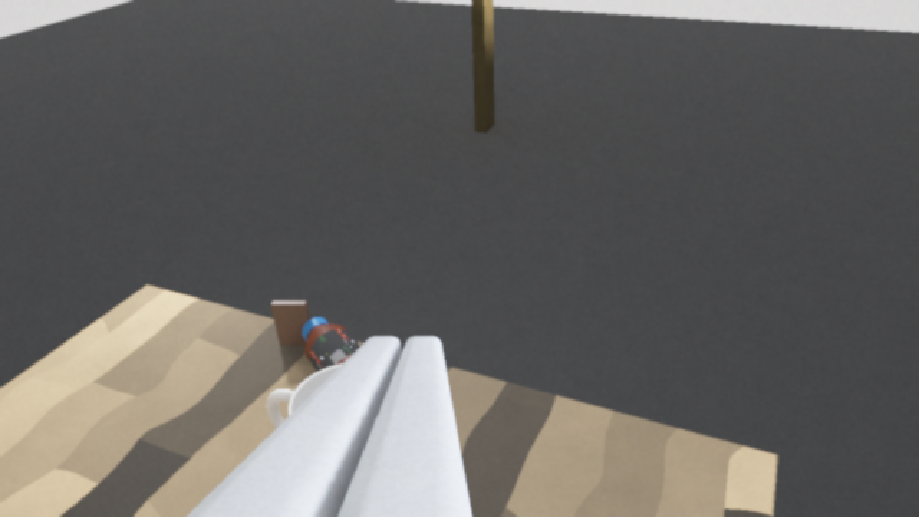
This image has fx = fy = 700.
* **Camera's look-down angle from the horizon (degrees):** 32
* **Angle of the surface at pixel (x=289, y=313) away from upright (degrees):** 0
